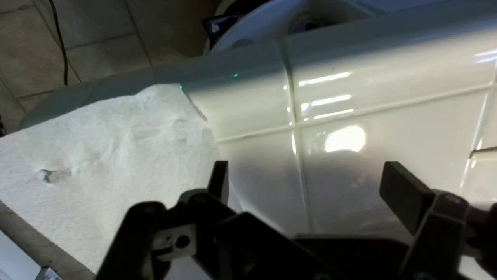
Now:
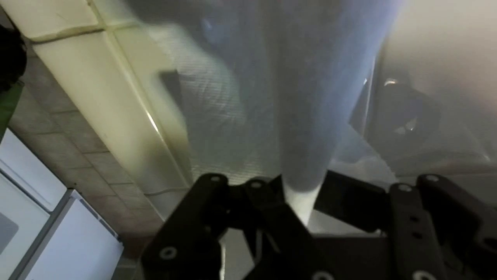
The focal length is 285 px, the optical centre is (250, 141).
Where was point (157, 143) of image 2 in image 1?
hidden
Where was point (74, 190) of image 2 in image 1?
[49, 269]
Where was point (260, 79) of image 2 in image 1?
hidden
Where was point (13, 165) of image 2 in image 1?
out of view
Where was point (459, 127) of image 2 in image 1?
[367, 198]
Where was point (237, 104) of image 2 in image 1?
hidden
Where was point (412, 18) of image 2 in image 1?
[314, 142]
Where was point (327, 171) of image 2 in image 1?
hidden
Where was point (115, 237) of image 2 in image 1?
out of view
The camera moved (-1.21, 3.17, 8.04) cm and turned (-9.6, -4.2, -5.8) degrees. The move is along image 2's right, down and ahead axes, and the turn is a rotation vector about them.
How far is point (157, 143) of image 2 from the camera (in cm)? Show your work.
Same point in image 1: hidden, so can't triangulate
Depth by eye ≈ 22.9 cm
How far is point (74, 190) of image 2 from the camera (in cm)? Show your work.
Same point in image 1: (49, 269)
Lens distortion: small
With the camera's turn undone = (49, 269) rotated by (9.6, 4.2, 5.8) degrees = (80, 193)
Disparity in x = 80 − 74 = 6 px, too small to triangulate
Depth by eye ≈ 188.8 cm
